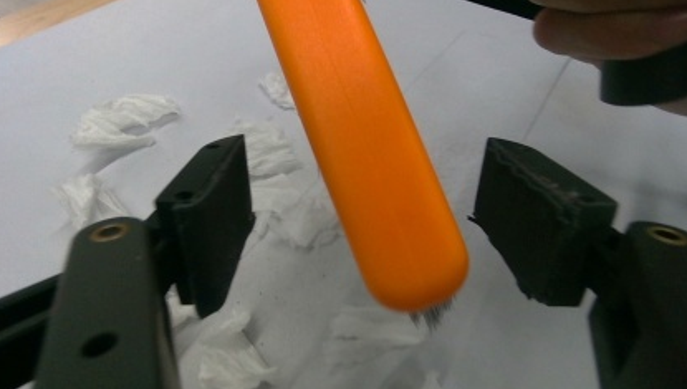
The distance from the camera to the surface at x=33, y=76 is 275 mm.
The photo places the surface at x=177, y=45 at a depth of 306 mm.
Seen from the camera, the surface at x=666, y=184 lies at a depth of 228 mm.
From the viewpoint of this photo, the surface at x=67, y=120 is 248 mm away.
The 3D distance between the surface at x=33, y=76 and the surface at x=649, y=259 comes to 377 mm.
